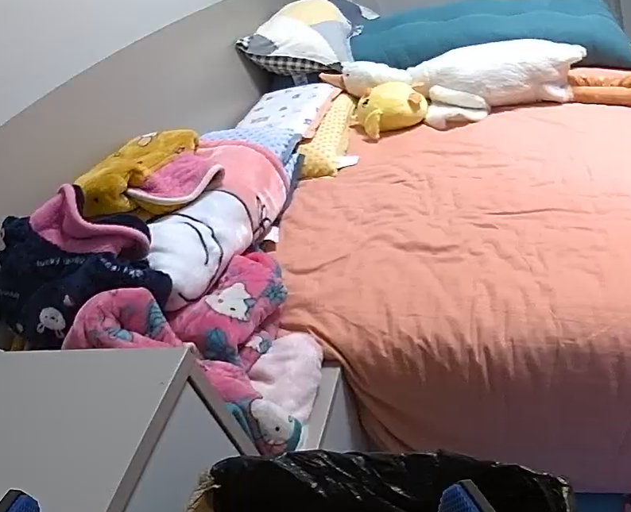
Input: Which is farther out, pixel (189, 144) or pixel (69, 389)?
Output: pixel (189, 144)
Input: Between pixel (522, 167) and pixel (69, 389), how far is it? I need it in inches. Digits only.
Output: 38.9
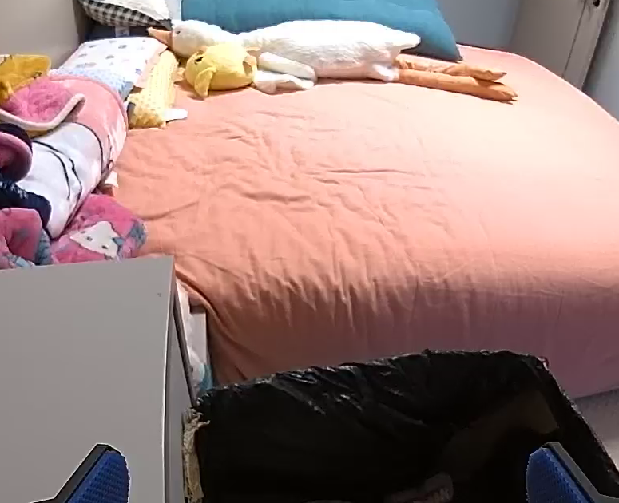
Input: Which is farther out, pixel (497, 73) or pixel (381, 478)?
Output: pixel (497, 73)
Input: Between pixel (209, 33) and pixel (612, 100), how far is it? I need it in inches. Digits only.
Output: 77.1
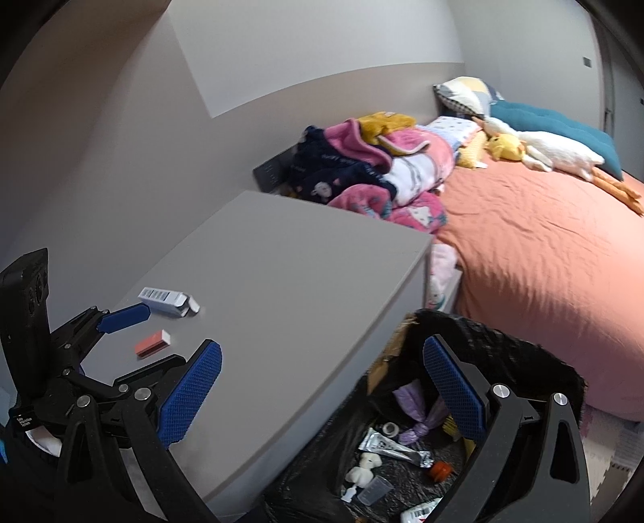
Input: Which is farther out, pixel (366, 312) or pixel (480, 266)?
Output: pixel (480, 266)
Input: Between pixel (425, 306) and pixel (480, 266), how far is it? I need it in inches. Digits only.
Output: 13.0
